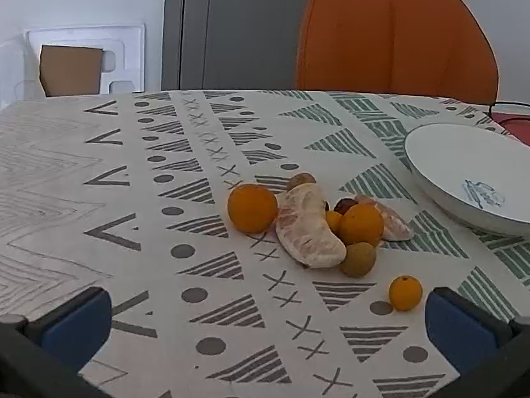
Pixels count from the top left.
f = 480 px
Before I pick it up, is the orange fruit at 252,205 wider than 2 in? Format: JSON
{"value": false}
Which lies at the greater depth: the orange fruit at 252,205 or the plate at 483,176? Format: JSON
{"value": "plate"}
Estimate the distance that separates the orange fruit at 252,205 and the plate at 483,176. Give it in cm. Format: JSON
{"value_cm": 29}
